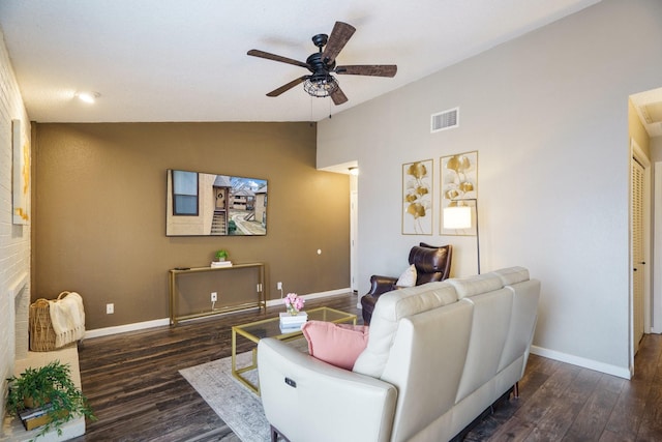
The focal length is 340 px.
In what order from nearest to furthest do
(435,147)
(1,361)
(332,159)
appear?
(1,361), (435,147), (332,159)

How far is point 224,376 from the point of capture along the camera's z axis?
291 cm

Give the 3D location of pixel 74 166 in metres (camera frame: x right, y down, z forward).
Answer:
(-2.89, -0.62, 3.88)

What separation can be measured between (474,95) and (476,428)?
3.33 m

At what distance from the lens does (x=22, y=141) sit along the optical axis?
2662 mm

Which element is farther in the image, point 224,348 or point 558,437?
point 224,348

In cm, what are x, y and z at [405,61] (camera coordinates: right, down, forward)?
(84, -178, 384)

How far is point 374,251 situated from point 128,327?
11.0 ft

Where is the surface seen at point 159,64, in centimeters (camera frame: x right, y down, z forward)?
(-139, -127, 279)

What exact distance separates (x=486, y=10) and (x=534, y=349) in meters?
3.22

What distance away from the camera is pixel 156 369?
10.2ft

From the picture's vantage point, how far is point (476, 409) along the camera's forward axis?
80.4 inches

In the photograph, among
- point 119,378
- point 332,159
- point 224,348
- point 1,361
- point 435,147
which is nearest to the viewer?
point 1,361

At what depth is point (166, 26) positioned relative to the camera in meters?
2.29

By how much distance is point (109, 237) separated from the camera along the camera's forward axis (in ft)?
13.5

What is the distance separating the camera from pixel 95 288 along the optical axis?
13.1 ft

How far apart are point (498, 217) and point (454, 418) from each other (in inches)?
97.2

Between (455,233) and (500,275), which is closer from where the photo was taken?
(500,275)

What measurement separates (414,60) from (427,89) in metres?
0.64

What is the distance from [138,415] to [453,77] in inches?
177

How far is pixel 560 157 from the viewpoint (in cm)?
329

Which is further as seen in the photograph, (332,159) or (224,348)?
(332,159)

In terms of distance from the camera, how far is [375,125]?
199 inches
